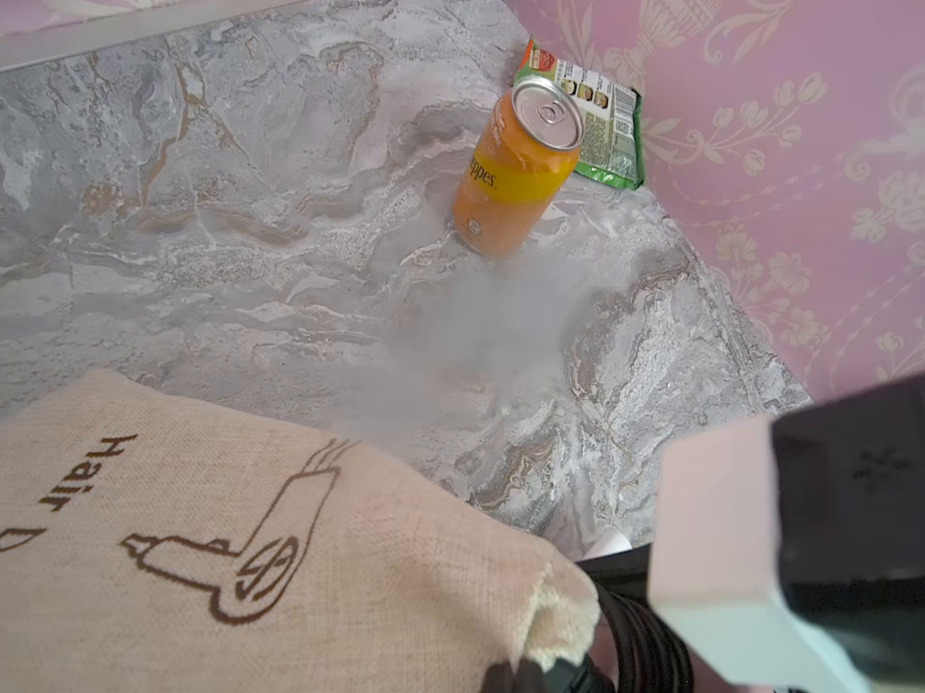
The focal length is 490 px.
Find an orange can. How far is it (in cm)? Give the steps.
Position in the image: (528, 148)
Opposite edges: (476, 149), (559, 186)
Size in the image = √((559 − 476)² + (186 − 149)²) = 91 px
Real size ≈ 6.2 cm
Distance = focal length × real size / size in the image = 490 × 6.2 / 91 = 33.4 cm
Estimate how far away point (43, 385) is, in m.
0.262
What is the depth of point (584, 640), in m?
0.101
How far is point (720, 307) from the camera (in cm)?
52.5
